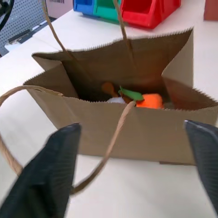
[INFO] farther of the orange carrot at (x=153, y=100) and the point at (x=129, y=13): the point at (x=129, y=13)
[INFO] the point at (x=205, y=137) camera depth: 7.8 centimetres
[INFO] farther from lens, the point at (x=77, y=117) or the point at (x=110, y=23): the point at (x=110, y=23)
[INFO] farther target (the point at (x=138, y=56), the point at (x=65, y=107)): the point at (x=138, y=56)
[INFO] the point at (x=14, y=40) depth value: 103.6 centimetres
